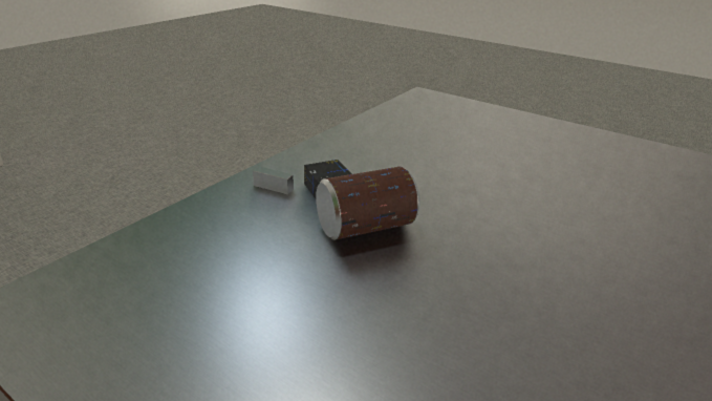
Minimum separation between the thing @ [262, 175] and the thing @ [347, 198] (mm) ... 78
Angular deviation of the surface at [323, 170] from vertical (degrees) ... 90
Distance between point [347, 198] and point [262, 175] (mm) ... 182
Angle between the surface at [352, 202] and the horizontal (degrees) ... 52
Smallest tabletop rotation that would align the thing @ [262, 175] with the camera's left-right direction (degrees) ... 23
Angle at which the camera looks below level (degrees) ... 30
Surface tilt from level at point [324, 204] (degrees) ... 90
